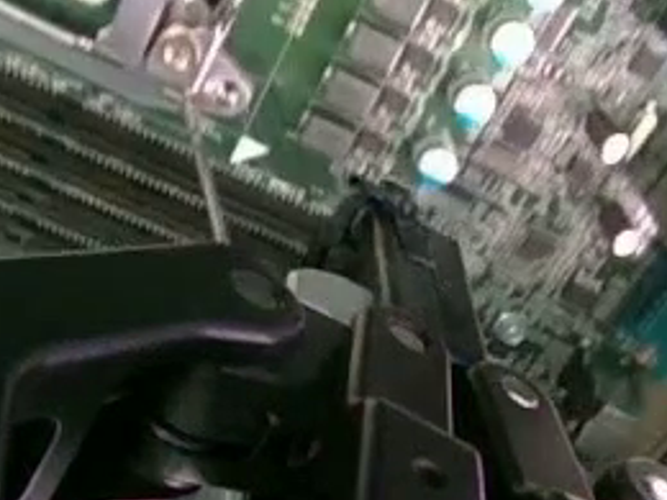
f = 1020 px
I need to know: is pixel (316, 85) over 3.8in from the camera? Yes.
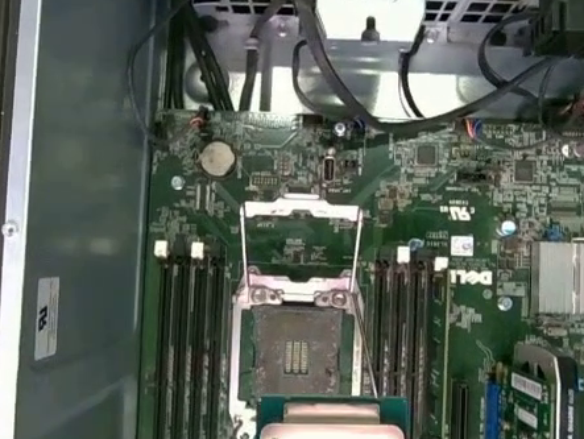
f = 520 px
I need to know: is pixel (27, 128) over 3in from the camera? Yes.
